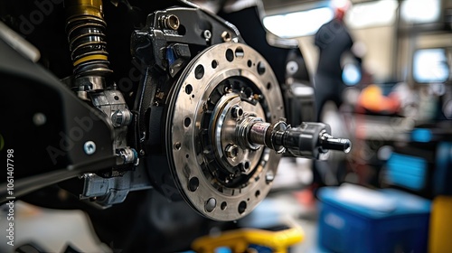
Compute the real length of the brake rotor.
327 millimetres
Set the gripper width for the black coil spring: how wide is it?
64 millimetres
